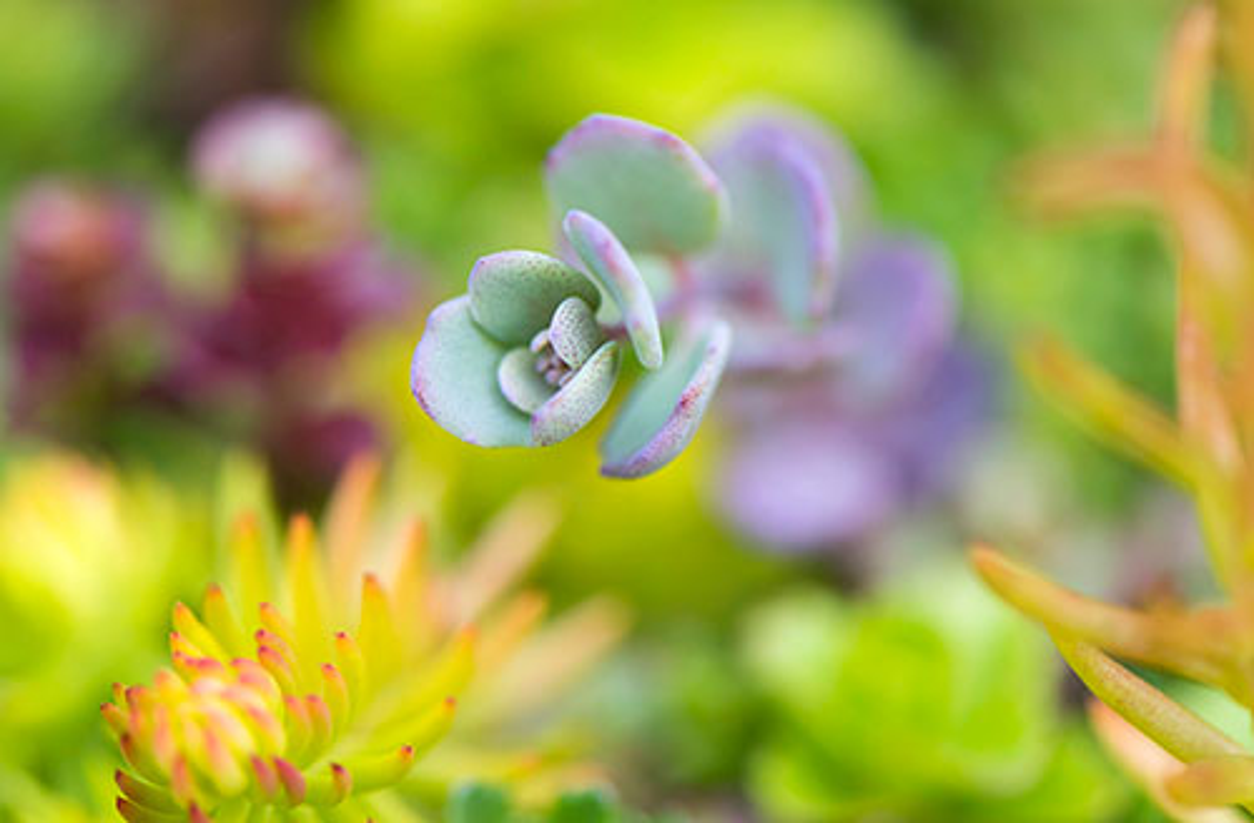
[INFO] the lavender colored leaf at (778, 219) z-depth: 17.7 centimetres
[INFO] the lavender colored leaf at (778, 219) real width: 1.1 centimetres
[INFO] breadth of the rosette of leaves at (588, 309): 2.3 centimetres
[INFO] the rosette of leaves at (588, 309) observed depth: 14.2 centimetres
